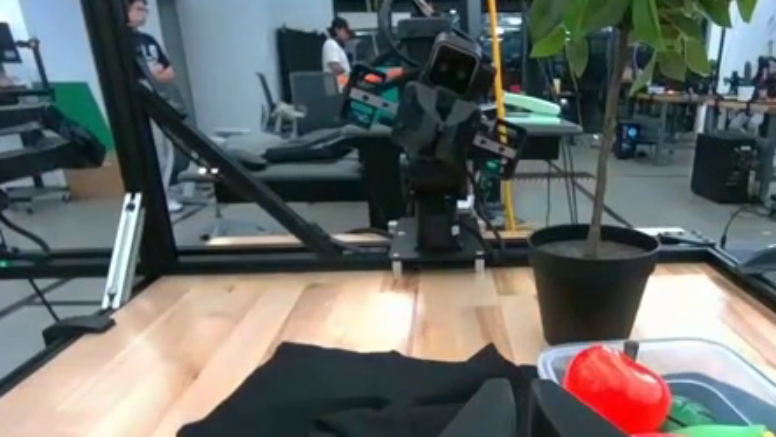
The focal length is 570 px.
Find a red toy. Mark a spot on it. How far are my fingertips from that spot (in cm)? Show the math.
Where the fingertips would meet: at (527, 402), depth: about 10.9 cm
Red toy: at (624, 390), depth: about 27.8 cm
Ahead = object depth - fingertip depth = 27.8 - 10.9 = 16.9 cm
Right of the fingertips: about 6.4 cm
Down from the fingertips: about 2.3 cm
Total distance = sqrt(ahead^2 + right^2 + down^2) = sqrt(16.9^2 + 6.4^2 + 2.3^2) = 18.2 cm
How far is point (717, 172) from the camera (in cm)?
447.3
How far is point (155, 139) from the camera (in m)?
0.682
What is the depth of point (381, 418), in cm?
39.8
